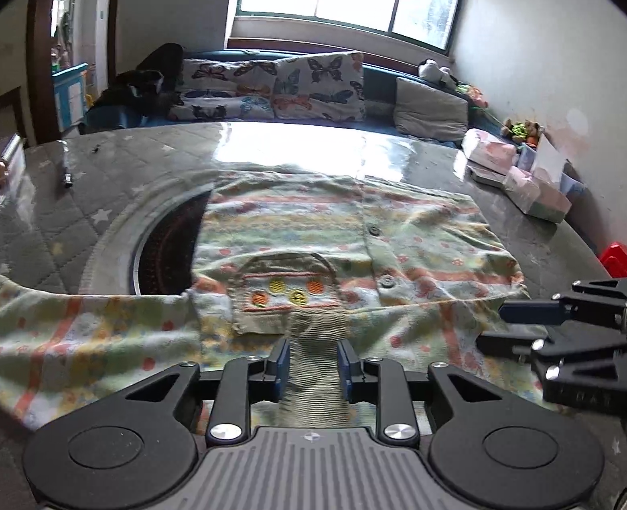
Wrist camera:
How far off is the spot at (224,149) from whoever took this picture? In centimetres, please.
Roughly 39.0 centimetres from the viewpoint.
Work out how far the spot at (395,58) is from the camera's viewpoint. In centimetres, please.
The camera is 221.9 centimetres from the spot at (395,58).
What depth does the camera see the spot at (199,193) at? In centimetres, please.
The camera is 29.9 centimetres from the spot at (199,193).
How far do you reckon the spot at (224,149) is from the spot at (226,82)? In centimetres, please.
Straight line: 146.5 centimetres.
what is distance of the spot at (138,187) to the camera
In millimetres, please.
292 millimetres or so.
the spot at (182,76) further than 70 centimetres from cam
Yes
